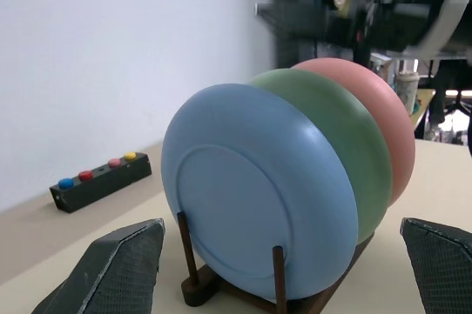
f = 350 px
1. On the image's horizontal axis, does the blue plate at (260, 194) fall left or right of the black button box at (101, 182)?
right
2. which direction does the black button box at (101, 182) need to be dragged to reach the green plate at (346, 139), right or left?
right
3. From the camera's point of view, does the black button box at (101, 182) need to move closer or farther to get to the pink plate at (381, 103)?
closer
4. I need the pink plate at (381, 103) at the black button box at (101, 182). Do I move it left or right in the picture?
left
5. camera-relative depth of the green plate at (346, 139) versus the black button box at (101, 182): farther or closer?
closer
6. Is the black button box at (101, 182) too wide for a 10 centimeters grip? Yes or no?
no
